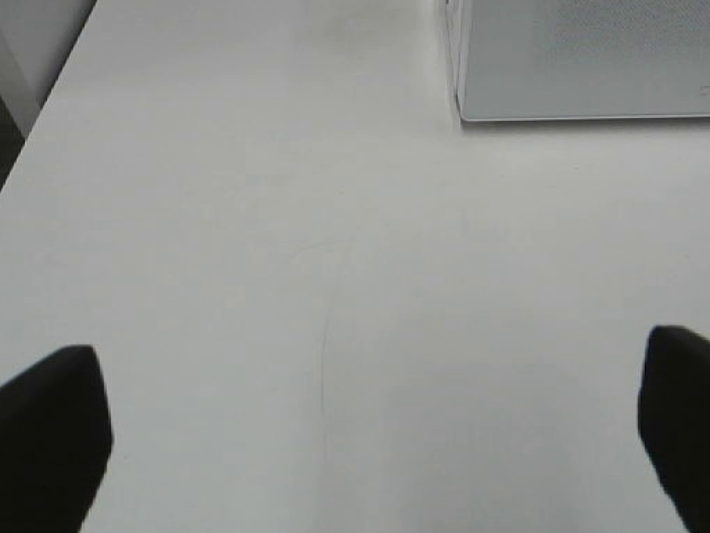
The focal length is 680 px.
What's the camera depth reading for point <79, 324>?
44.7 cm
Is point <237, 151> nearer than 71 cm to the camera or not?
yes
Does point <553, 331> lie farther from the camera than point <535, 149>?
no
Find the depth of point <136, 301>.
45.5 cm
Pick the farther one: point <461, 529> or point <214, 301>.
point <214, 301>
